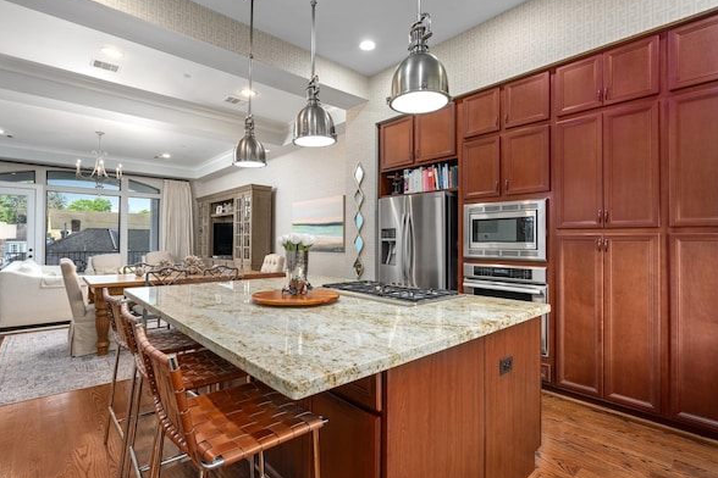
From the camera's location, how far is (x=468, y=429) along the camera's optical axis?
138cm

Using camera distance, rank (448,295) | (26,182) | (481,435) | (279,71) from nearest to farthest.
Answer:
(481,435) → (448,295) → (279,71) → (26,182)

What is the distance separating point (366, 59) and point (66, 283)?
383cm

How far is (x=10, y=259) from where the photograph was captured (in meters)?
6.86

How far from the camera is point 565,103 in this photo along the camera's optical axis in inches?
107

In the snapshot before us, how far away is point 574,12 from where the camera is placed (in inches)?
105

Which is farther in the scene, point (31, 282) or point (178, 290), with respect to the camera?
point (31, 282)

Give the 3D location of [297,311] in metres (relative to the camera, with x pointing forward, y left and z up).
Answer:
(1.66, 0.28, -0.33)

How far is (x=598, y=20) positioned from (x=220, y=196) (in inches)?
267

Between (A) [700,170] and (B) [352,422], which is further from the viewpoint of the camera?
(A) [700,170]

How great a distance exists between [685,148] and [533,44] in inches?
51.0

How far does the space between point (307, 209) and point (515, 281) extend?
12.0 ft

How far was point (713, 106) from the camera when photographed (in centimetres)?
215

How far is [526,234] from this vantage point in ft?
9.46

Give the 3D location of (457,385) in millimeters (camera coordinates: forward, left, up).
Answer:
(1337, -353, -532)

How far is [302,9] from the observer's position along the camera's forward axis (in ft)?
9.63

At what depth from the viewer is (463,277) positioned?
3.27 metres

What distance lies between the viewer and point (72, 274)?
368 centimetres

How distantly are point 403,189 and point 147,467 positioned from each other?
313cm

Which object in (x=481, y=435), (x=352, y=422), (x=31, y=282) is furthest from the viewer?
(x=31, y=282)

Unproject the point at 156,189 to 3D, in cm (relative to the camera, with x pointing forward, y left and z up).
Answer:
(882, 489, 119)

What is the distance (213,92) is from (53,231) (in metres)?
5.68

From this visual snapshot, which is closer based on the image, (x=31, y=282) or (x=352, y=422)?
(x=352, y=422)
